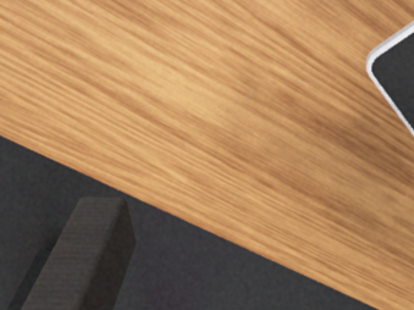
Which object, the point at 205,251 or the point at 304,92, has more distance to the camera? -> the point at 205,251
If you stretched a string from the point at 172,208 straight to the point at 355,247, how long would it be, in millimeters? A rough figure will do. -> 134 mm
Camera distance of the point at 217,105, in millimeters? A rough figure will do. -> 275 mm
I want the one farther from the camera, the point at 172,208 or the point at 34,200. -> the point at 34,200
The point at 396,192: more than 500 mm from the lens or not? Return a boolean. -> false
